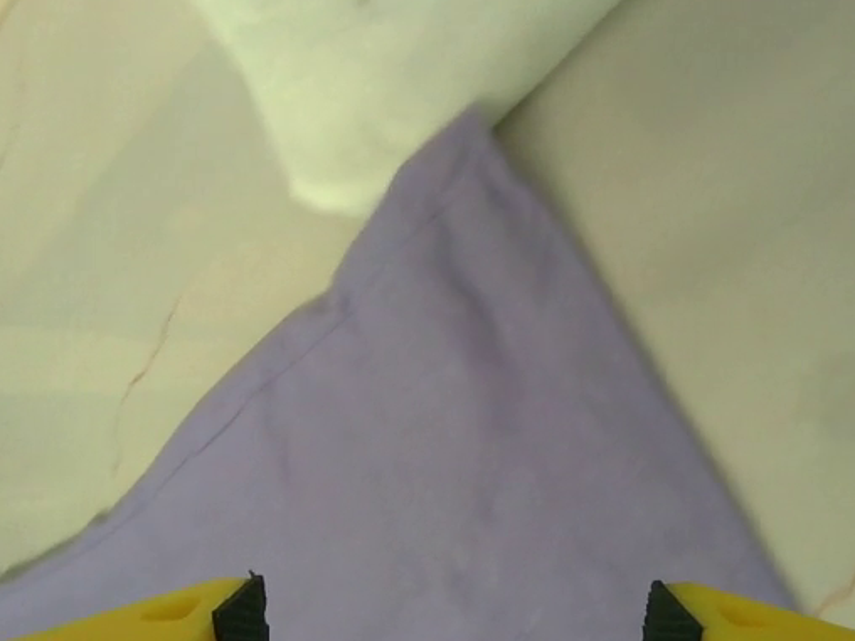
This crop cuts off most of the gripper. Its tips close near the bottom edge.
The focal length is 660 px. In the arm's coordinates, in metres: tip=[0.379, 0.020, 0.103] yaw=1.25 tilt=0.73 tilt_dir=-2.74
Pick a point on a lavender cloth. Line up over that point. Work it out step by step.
Lavender cloth: pixel (456, 475)
Where the gripper would land: (632, 524)
Error right in the image: about -0.052 m
Error up in the image: about 0.010 m
Image right, in the arm's axes = (cos(yaw), sin(yaw)) = (cos(1.25), sin(1.25)) = (0.315, 0.949)
Image up, in the arm's axes = (-sin(yaw), cos(yaw)) = (-0.949, 0.315)
Move = error right * image right + error up * image up = -0.052 * (0.315, 0.949) + 0.010 * (-0.949, 0.315) = (-0.026, -0.046) m
New position = tip + move = (0.379, 0.020) + (-0.026, -0.046) = (0.353, -0.026) m
Distance to move = sqrt((-0.026)^2 + (-0.046)^2) = 0.053 m
Already lined up (within 0.02 m)? 0.053 >= 0.02, so no
